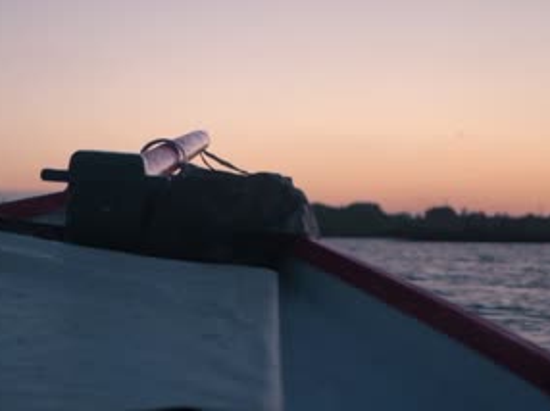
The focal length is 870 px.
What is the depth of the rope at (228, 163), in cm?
491.4
